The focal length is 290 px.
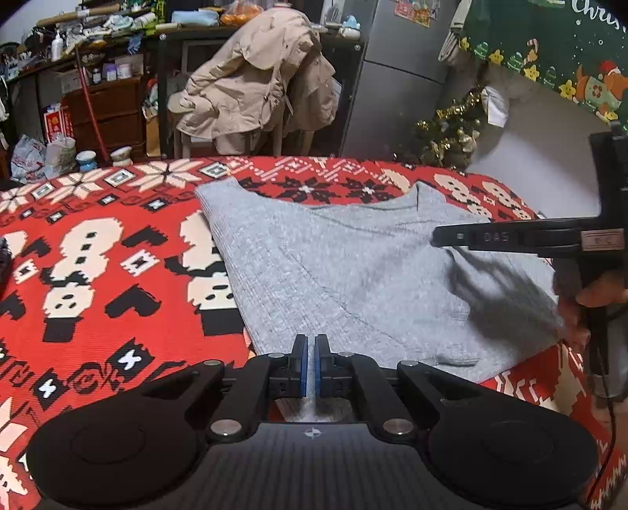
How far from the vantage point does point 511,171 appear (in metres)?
1.091

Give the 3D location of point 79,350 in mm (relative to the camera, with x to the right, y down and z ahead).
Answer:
(-159, 52, 147)

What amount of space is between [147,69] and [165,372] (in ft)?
5.619

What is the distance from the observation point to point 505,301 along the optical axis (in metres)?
0.240

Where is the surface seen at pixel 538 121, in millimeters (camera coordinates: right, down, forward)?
(978, -665, 852)

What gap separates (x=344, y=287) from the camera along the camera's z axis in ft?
0.693

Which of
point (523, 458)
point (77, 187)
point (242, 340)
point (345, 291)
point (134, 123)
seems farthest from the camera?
point (134, 123)

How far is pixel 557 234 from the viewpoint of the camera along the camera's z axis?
5.18 inches

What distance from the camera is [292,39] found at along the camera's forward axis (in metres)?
0.640

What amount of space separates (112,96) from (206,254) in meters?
1.585

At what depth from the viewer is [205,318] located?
0.190 metres

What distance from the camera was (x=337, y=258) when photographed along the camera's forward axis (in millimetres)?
232

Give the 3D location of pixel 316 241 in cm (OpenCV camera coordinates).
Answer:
(0.3, -2.7, 23.8)

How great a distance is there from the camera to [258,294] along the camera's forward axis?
19.4 cm

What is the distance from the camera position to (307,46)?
65.1cm

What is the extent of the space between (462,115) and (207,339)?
152.3 centimetres

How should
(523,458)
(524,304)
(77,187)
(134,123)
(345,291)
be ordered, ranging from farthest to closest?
(134,123), (77,187), (524,304), (345,291), (523,458)

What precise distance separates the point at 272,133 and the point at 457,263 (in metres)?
0.857

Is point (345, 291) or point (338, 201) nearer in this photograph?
point (345, 291)

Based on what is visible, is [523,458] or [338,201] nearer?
[523,458]

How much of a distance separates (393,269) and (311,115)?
0.957 metres

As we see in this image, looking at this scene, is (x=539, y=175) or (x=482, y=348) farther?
(x=539, y=175)

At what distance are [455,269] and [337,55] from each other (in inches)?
57.72
